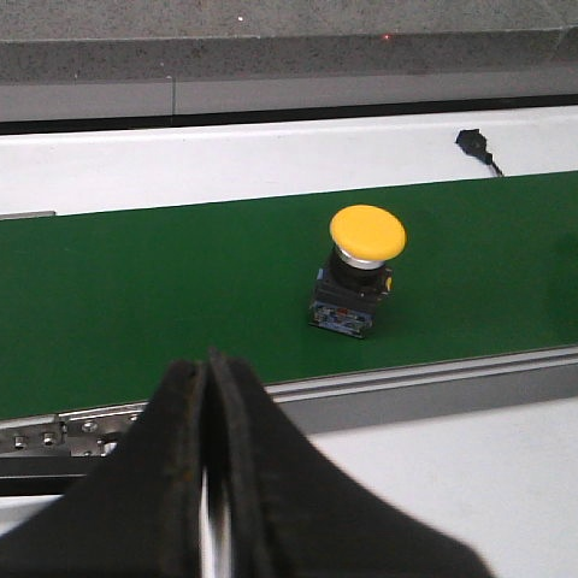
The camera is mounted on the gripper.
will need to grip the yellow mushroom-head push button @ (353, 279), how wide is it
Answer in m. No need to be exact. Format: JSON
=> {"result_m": 0.04}
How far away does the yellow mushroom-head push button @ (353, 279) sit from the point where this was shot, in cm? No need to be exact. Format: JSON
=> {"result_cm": 32}
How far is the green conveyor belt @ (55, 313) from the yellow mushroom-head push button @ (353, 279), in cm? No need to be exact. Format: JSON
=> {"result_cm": 17}
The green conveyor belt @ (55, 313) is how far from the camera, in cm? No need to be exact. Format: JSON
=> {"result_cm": 35}
